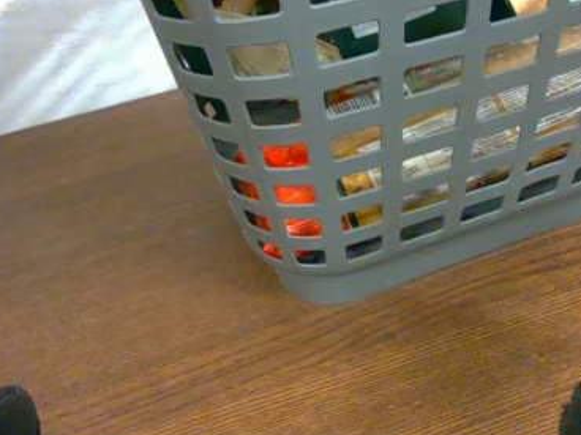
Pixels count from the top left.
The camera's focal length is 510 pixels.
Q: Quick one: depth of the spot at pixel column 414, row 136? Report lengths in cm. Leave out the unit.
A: 23.0
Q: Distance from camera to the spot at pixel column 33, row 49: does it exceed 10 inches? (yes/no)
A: yes
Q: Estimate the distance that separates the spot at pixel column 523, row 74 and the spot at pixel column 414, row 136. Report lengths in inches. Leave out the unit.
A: 2.1
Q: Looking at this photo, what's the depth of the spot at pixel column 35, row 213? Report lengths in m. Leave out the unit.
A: 0.443
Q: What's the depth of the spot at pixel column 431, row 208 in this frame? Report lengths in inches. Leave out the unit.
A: 10.4
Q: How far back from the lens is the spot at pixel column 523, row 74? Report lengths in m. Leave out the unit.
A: 0.222
